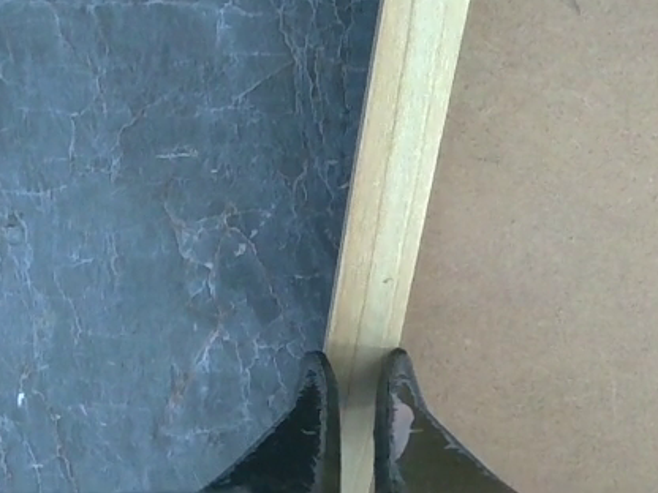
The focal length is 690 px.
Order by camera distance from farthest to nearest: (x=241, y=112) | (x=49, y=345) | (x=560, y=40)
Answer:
(x=49, y=345)
(x=241, y=112)
(x=560, y=40)

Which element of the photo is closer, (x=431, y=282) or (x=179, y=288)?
(x=431, y=282)

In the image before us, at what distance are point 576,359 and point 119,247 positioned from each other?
0.471 feet

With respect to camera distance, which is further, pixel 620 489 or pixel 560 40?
pixel 620 489

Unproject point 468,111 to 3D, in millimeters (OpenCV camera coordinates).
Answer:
(37, -35, 180)

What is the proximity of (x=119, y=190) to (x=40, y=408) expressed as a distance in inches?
3.41

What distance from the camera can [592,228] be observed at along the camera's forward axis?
0.185 m

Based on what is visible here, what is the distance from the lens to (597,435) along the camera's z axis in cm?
20.0

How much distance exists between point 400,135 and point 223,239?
0.299 ft

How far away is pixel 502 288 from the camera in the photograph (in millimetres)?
191

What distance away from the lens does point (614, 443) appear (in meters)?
0.200

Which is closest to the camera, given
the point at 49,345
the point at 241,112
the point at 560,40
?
the point at 560,40

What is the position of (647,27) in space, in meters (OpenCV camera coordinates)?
(0.081, -0.055, 0.171)

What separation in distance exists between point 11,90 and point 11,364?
9.1 centimetres

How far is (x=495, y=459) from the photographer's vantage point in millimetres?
206

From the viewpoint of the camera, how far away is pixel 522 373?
198 mm

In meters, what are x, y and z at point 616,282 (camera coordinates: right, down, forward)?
(0.081, 0.010, 0.188)

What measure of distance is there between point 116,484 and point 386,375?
0.524 feet

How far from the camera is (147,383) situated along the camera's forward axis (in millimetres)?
231

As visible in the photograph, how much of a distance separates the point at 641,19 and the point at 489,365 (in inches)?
4.00

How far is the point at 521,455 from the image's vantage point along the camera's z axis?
20.5 cm

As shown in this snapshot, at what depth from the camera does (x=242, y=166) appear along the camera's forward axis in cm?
20.5

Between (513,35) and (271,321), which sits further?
(271,321)
